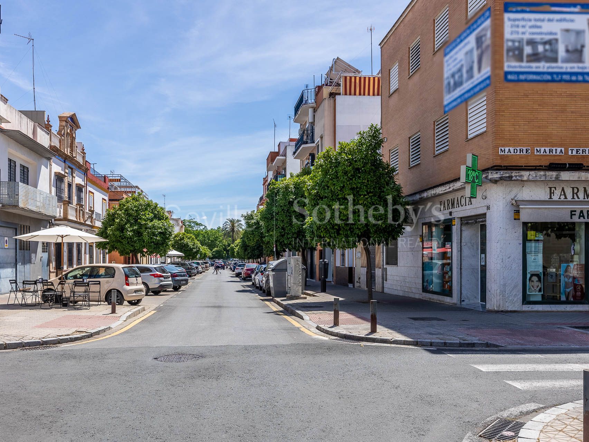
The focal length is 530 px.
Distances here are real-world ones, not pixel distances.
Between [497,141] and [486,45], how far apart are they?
2.70 m

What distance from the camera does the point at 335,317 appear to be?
12805 mm

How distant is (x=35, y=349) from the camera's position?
997cm

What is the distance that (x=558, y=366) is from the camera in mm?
8054

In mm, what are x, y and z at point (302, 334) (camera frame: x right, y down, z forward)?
(187, 2518, 11913)

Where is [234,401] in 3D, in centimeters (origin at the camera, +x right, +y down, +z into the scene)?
(-68, 204, 609)

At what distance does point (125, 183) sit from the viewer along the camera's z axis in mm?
73740

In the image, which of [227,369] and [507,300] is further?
[507,300]

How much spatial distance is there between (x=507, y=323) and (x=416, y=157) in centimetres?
996

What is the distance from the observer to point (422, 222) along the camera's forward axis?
68.7 ft

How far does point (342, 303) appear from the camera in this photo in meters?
19.4

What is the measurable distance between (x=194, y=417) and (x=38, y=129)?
26290mm

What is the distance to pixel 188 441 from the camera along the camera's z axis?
15.7 feet

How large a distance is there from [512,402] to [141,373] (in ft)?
15.9

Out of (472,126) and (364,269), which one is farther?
(364,269)

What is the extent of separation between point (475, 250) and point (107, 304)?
12.9 meters

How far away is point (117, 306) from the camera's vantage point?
59.8 feet

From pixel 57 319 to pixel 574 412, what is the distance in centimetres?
1263

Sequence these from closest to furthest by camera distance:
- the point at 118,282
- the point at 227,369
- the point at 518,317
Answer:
the point at 227,369 < the point at 518,317 < the point at 118,282

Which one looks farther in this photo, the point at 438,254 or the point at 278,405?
the point at 438,254

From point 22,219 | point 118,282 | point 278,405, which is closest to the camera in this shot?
point 278,405

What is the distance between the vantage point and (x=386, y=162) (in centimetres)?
2060

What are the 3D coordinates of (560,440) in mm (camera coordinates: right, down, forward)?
(2365, 1943, 4704)
